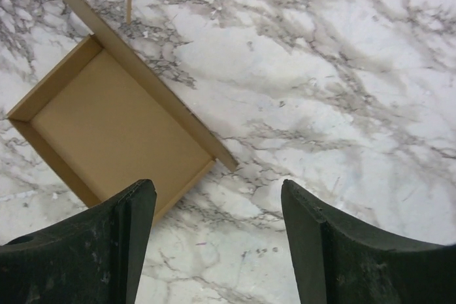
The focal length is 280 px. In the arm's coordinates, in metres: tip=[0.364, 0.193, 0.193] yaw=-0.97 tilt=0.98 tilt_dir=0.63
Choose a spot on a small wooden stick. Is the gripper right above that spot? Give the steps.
Small wooden stick: pixel (128, 12)
Where the gripper would land: (229, 182)
Offset right in the picture ≈ -0.122 m
Offset up in the picture ≈ 0.208 m
Picture right, in the arm's axes = (cos(yaw), sin(yaw)) = (cos(-0.97), sin(-0.97)) = (0.565, -0.825)
Picture up, in the arm's axes = (-sin(yaw), cos(yaw)) = (0.825, 0.565)
Move = offset right · picture right + offset up · picture up = -0.122 · (0.565, -0.825) + 0.208 · (0.825, 0.565) = (0.103, 0.218) m
Goal = tip + move = (0.364, 0.193) + (0.103, 0.218) = (0.467, 0.411) m
Distance to move = √(0.103² + 0.218²) = 0.241 m
Lined up (within 0.02 m)? 0.241 ≥ 0.02, so no
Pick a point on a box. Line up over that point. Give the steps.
Box: pixel (106, 124)
Where the gripper would land: (229, 182)
Offset right in the picture ≈ -0.144 m
Offset up in the picture ≈ 0.069 m
Picture right, in the arm's axes = (cos(yaw), sin(yaw)) = (cos(-0.97), sin(-0.97)) = (0.565, -0.825)
Picture up, in the arm's axes = (-sin(yaw), cos(yaw)) = (0.825, 0.565)
Move = offset right · picture right + offset up · picture up = -0.144 · (0.565, -0.825) + 0.069 · (0.825, 0.565) = (-0.024, 0.158) m
Goal = tip + move = (0.364, 0.193) + (-0.024, 0.158) = (0.340, 0.351) m
Distance to move = √((-0.024)² + 0.158²) = 0.160 m
Lined up before the move (within 0.02 m)? 0.160 ≥ 0.02, so no
